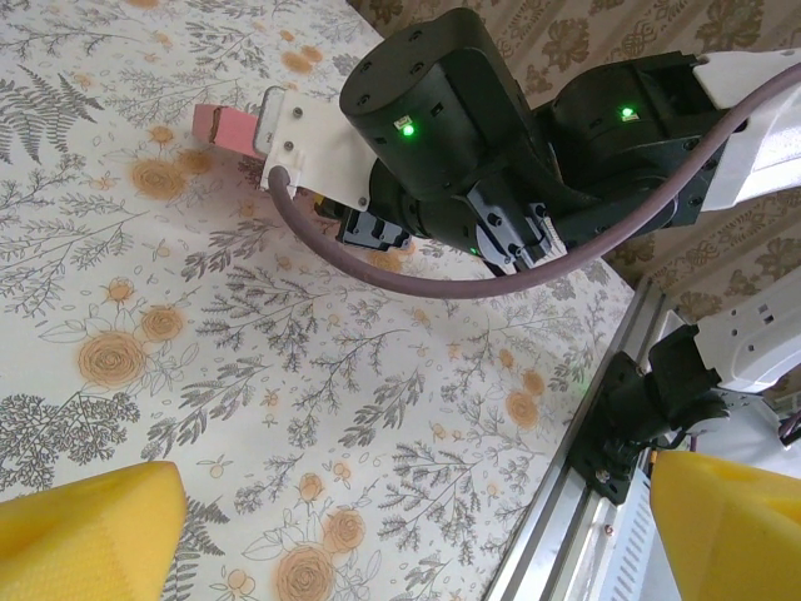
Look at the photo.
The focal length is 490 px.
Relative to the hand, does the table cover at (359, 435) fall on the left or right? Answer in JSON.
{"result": "left"}

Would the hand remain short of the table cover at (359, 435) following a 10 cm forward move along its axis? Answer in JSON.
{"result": true}

